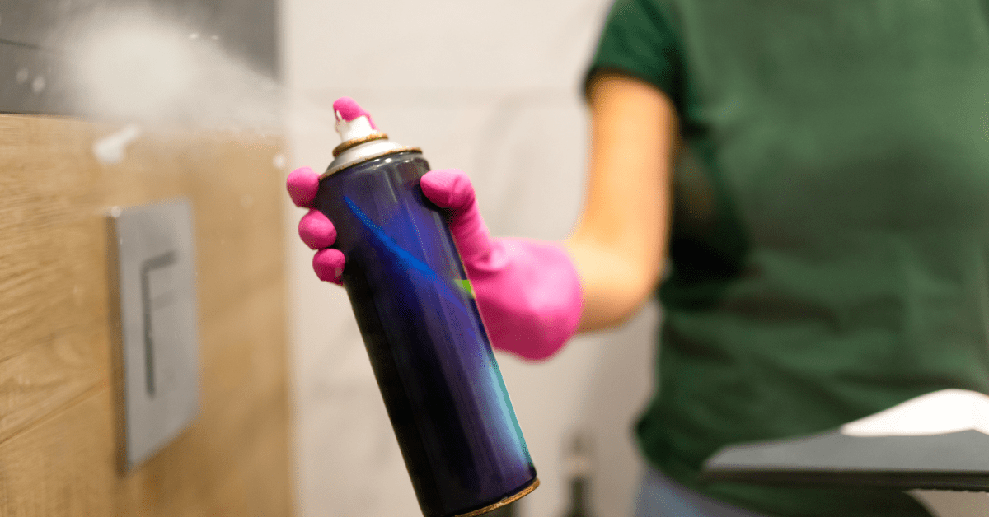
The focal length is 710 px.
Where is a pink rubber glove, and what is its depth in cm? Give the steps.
Position in the image: (491, 266)
Edge pixels: (288, 181), (578, 314)
Size in pixels = √((578 - 288)² + (314 - 181)²) = 319 px
Physical size ≈ 19.7 cm
Depth = focal length × physical size / size in pixels = 710 × 19.7 / 319 = 43.8 cm
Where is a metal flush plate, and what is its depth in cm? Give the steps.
Position in the image: (157, 325)
Edge pixels: (154, 454), (158, 202)
Size in pixels = √((158 - 154)² + (454 - 202)²) = 252 px
Physical size ≈ 15.0 cm
Depth = focal length × physical size / size in pixels = 710 × 15.0 / 252 = 42.3 cm
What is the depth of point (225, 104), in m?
0.43
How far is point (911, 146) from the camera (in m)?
0.46
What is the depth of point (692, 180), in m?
0.57
